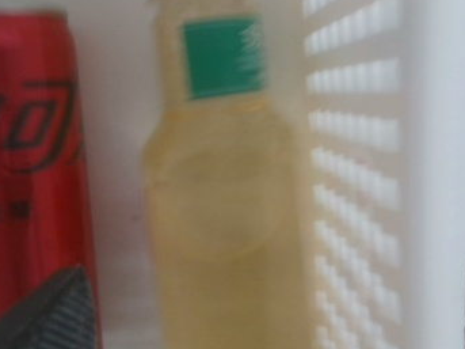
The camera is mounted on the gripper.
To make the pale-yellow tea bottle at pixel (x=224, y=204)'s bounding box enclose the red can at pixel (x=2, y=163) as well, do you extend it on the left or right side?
left
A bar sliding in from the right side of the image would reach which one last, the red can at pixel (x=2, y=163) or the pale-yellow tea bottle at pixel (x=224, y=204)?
the red can
